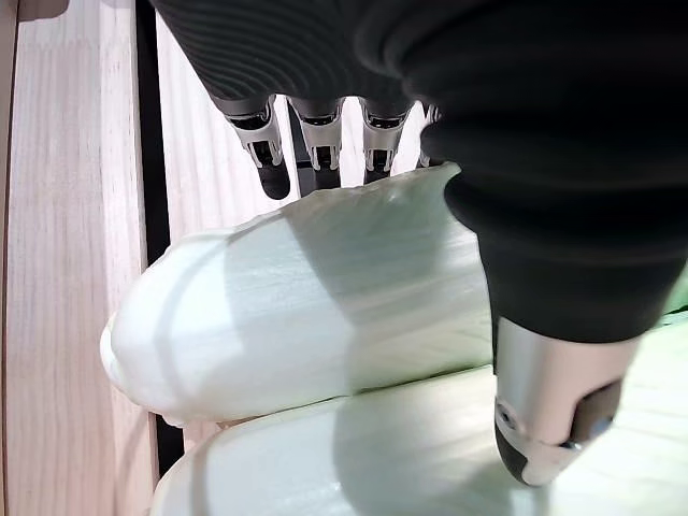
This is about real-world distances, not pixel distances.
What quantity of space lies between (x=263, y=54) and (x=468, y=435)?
0.113m

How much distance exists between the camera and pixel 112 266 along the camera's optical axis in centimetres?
17.4

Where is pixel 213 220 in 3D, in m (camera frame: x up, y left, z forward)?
(0.030, 0.073, 0.179)

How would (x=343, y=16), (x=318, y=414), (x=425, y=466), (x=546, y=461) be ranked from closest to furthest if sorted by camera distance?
(x=343, y=16)
(x=546, y=461)
(x=425, y=466)
(x=318, y=414)

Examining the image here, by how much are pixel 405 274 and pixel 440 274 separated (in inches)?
0.44

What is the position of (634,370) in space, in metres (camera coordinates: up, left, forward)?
(-0.029, -0.090, 0.107)

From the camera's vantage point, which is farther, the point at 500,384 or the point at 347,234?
the point at 347,234

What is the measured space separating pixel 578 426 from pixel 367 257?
0.073 meters

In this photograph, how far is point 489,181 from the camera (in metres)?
0.053

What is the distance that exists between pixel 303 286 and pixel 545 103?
0.086 m

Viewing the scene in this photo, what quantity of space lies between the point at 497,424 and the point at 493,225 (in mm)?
56

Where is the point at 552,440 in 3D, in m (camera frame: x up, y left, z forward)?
(-0.035, -0.043, 0.072)

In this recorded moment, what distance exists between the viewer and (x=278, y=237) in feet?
0.405

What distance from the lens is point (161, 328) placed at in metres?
0.113

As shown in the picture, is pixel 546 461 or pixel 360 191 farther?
pixel 360 191

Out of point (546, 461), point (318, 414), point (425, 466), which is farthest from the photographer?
point (318, 414)

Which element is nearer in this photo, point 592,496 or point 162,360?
point 592,496

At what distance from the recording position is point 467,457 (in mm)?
98

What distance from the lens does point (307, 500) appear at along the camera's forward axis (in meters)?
0.105

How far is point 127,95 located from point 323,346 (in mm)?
188

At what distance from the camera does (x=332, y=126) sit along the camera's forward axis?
4.67 inches

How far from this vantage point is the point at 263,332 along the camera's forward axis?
0.368 ft

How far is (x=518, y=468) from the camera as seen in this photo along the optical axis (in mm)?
81
